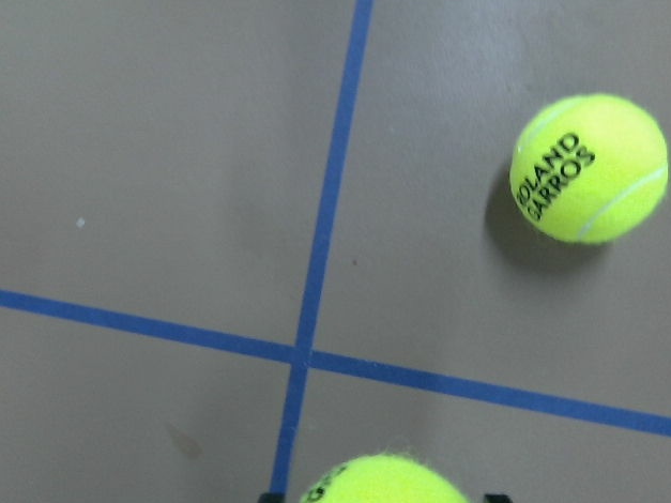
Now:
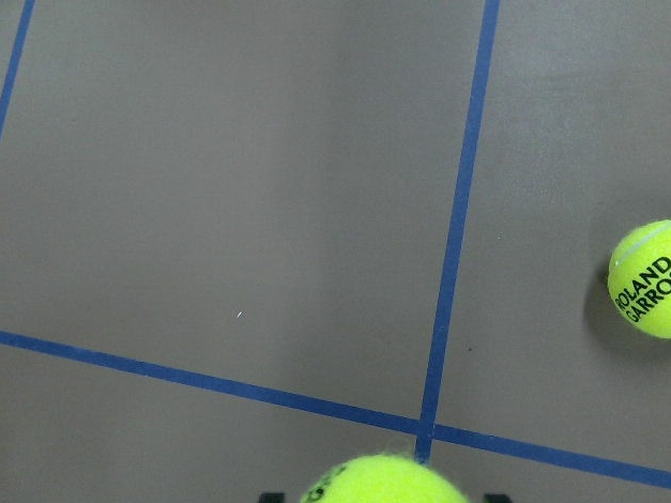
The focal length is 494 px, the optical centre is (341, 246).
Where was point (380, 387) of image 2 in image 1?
[249, 309]
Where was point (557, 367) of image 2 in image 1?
[452, 281]
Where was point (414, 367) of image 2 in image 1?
[289, 285]
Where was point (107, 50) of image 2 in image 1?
out of view
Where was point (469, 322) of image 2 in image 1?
[354, 231]
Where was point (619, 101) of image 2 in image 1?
out of view
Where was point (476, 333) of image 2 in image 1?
[362, 243]
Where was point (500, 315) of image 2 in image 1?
[390, 222]
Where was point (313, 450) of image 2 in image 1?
[169, 384]
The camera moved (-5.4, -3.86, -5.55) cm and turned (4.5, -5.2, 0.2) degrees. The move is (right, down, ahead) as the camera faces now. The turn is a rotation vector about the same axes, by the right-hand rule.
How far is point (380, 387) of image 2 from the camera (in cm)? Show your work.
Same point in image 1: (249, 309)
Lens distortion: small
With the camera's turn undone = (249, 309) rotated by (-4.5, 5.2, -0.2) degrees = (294, 348)
Shift in x = 294 - 380 = -86 px
Pixels from centre = 294 - 341 = -47 px
Depth = (focal length · move right - pixels from centre · move ahead) / shift = (494 · (-5.4) - (-47) · (-5.55)) / (-86) = (-2667.6 - 260.85) / (-86) = -2928.45 / (-86) = 34.1 cm
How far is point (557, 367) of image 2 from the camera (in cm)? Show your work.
Same point in image 1: (452, 281)
Lens distortion: small
With the camera's turn undone = (452, 281) rotated by (-4.5, 5.2, -0.2) degrees = (502, 321)
Shift in x = 502 - 557 = -55 px
Pixels from centre = 502 - 341 = 161 px
Depth = (focal length · move right - pixels from centre · move ahead) / shift = (494 · (-5.4) - 161 · (-5.55)) / (-55) = (-2667.6 - (-893.55)) / (-55) = -1774.05 / (-55) = 32.3 cm
